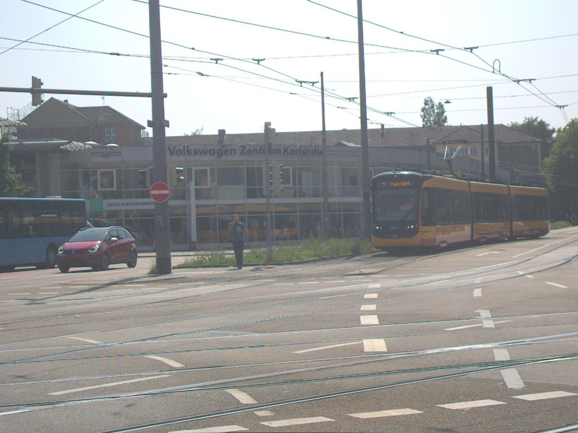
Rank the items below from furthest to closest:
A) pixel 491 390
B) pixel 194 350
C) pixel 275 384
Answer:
1. pixel 194 350
2. pixel 275 384
3. pixel 491 390

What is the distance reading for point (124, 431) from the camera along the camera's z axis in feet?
29.2

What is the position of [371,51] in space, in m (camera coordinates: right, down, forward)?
(3.88, -7.70, 57.97)

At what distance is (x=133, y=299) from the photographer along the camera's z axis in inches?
982

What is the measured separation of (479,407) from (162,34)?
28.6 meters

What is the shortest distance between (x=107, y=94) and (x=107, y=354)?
24005 millimetres

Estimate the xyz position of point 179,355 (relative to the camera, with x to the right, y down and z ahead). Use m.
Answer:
(-1.23, 1.55, 13.89)

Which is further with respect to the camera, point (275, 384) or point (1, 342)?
point (1, 342)

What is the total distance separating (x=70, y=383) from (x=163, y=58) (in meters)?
25.9

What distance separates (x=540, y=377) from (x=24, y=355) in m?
6.17

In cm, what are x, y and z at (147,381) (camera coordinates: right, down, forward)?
(-132, 153, 1157)

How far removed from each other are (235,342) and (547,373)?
15.7 ft

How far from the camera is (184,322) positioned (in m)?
18.6

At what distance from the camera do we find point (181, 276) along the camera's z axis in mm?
33762

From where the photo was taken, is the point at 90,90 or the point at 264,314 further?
the point at 90,90

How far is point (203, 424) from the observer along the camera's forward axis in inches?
358

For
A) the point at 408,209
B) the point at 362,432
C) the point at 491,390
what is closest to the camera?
the point at 362,432

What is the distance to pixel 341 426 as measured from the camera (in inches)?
343

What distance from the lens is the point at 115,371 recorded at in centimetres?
1231

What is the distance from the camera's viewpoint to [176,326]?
17.7 m

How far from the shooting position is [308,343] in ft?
48.6

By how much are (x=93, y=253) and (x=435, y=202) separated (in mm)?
15357

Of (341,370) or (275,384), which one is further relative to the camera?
(341,370)
